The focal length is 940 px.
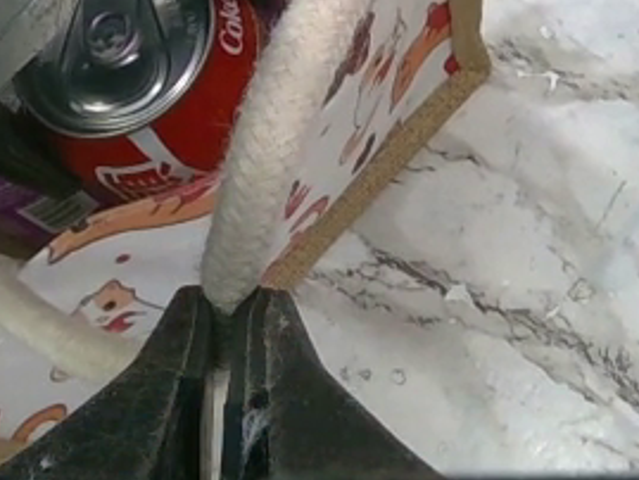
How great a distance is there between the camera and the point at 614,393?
0.33m

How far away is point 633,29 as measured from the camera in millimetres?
360

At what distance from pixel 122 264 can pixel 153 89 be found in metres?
0.04

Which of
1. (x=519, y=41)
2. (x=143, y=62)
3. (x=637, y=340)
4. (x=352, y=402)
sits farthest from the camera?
(x=519, y=41)

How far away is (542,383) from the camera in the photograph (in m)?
0.33

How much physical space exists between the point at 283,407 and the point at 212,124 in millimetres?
146

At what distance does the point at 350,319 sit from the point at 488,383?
0.05 m

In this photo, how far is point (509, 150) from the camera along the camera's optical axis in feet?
1.17

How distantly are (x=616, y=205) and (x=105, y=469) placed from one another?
0.973 feet

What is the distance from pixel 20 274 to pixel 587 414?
0.21 metres

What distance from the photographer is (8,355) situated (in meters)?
0.23

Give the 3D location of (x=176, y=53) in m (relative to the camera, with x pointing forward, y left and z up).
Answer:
(0.222, 0.034, 0.045)

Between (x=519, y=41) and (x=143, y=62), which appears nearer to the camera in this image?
(x=143, y=62)

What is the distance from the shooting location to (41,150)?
226 mm

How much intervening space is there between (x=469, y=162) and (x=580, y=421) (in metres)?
0.10

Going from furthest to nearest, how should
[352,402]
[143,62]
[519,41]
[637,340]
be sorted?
[519,41] > [637,340] > [143,62] > [352,402]

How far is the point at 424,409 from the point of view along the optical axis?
1.107 feet

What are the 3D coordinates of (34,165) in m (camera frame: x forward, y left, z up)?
(0.223, 0.069, 0.018)

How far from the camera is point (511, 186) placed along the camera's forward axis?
352mm

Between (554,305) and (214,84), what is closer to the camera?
(214,84)

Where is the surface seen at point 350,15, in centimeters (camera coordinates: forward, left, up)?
(13.7, -0.4, 3.3)

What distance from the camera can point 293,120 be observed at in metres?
0.13

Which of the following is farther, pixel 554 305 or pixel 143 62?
pixel 554 305
